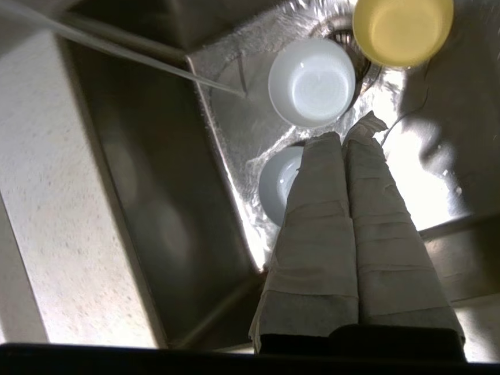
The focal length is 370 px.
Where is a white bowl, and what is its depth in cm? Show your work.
Pixel: (311, 82)
Opposite edges: (311, 38), (311, 127)
Apparent size = 127 − 38 = 89 px
Actual size ≈ 12.0 cm
Depth = focal length × actual size ÷ apparent size = 370 × 12.0 ÷ 89 = 49.9 cm
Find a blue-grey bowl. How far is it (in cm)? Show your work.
Pixel: (278, 181)
Opposite edges: (266, 214), (287, 146)
Apparent size = √((287 − 266)² + (214 − 146)²) = 71 px
Actual size ≈ 10.5 cm
Depth = focal length × actual size ÷ apparent size = 370 × 10.5 ÷ 71 = 54.7 cm
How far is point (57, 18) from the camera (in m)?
0.411
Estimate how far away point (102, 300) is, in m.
0.390
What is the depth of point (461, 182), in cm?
47.6
